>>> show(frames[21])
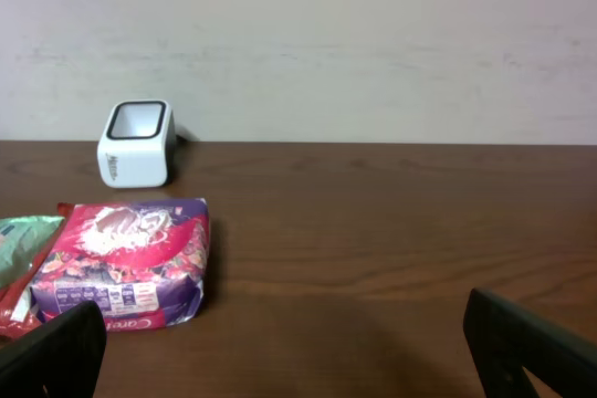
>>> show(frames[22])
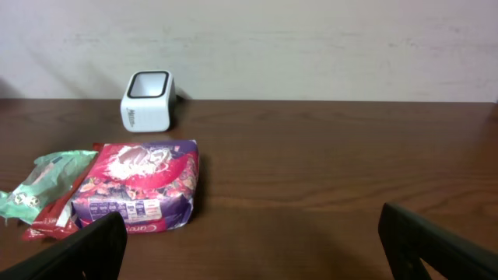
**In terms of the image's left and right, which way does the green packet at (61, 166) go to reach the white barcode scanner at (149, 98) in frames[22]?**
right

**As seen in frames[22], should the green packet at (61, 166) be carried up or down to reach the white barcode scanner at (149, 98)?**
up

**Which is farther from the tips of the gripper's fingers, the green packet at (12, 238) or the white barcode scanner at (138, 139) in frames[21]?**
white barcode scanner

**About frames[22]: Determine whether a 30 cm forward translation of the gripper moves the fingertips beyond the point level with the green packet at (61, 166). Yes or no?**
yes

